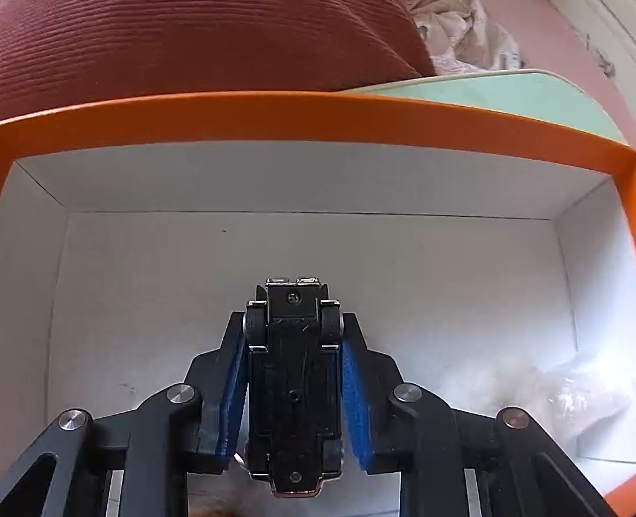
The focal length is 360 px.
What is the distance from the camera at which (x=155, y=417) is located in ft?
0.219

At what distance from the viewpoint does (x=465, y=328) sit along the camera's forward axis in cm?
13.5

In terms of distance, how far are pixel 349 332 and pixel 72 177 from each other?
10.9 centimetres

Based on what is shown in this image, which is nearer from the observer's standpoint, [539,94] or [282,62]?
[282,62]

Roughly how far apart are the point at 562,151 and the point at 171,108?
127 millimetres

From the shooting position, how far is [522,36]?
0.465 meters

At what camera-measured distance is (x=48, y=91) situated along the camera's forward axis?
0.372 feet

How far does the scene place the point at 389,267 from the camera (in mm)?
139

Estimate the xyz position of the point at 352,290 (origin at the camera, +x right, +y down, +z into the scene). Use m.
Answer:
(0.013, 0.012, 0.135)

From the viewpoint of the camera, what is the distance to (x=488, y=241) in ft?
0.484

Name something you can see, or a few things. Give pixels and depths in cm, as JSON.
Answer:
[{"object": "maroon cushion", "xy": [186, 9], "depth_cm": 12.6}, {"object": "orange box", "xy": [232, 114], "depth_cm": 8.7}, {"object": "small black toy car", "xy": [295, 386], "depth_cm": 10.0}]

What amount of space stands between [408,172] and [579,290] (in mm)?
104

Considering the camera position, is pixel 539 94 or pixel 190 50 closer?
pixel 190 50

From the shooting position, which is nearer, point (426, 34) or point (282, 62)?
point (282, 62)

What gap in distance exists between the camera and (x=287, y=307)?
0.109 m

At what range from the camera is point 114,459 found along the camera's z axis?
0.202ft

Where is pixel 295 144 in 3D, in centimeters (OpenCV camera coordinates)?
(-0.6, -3.3, 10.1)

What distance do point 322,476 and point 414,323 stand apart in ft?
0.215
